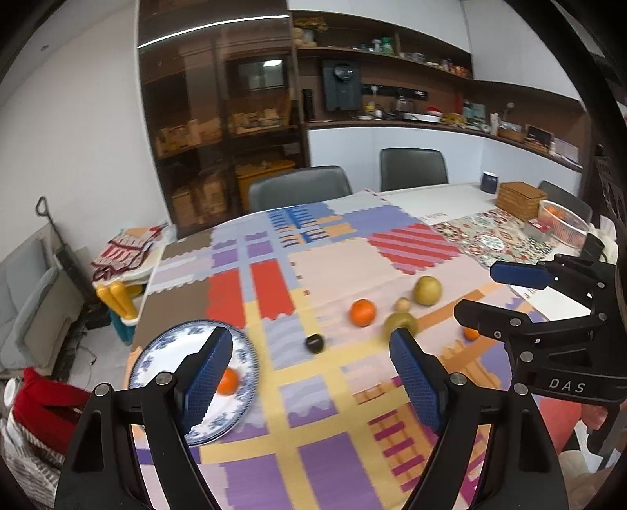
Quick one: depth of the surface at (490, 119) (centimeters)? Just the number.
145.5
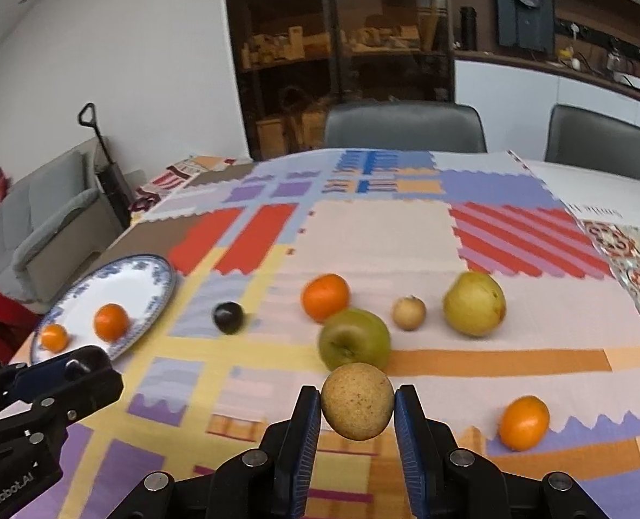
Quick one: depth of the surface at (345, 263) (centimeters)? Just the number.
34.5
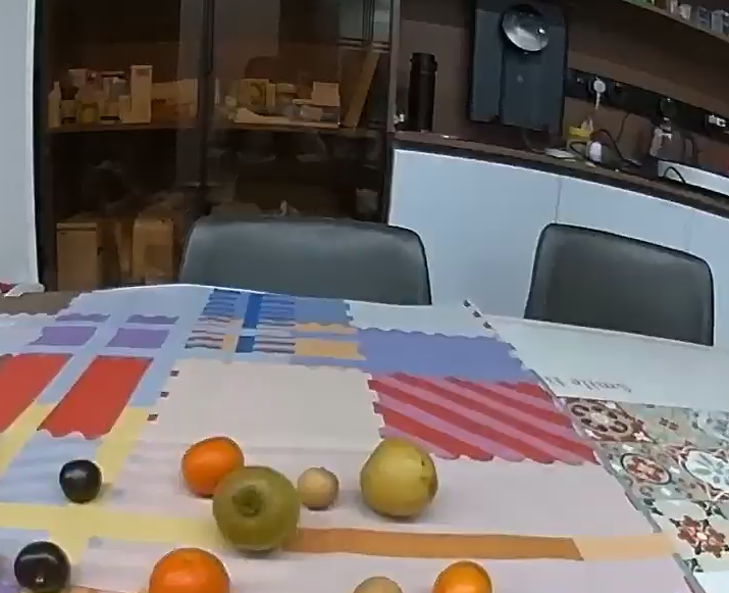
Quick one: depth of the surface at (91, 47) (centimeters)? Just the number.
141.7
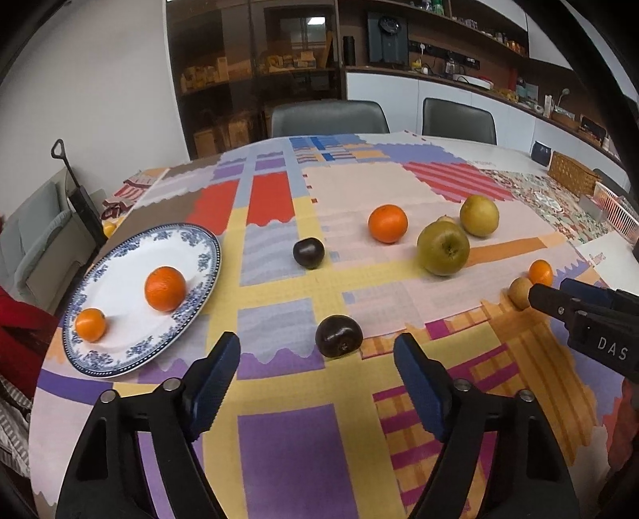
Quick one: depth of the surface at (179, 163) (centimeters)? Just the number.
133.6
